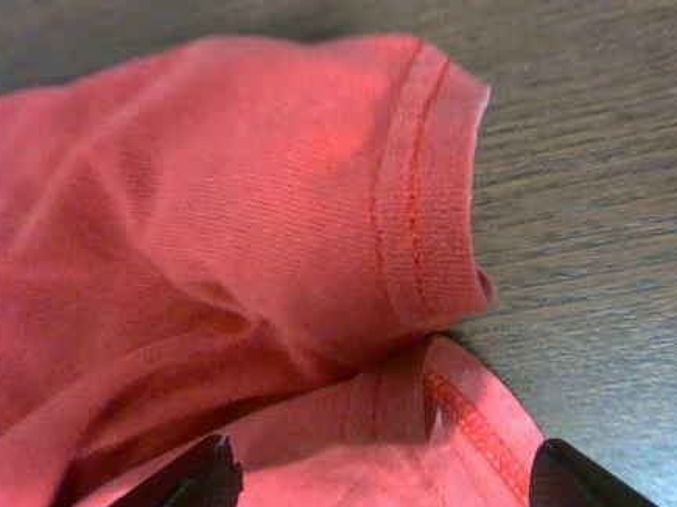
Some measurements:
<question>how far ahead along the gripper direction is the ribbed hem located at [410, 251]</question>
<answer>roughly 2.8 cm</answer>
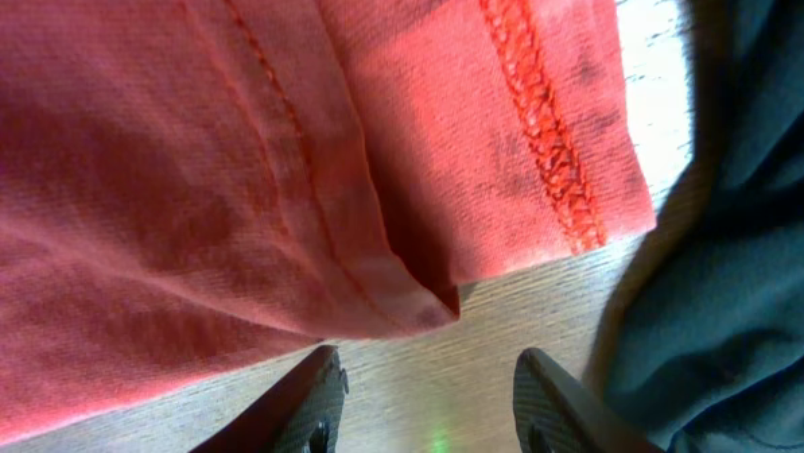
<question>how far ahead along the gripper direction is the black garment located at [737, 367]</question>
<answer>roughly 0.8 cm</answer>
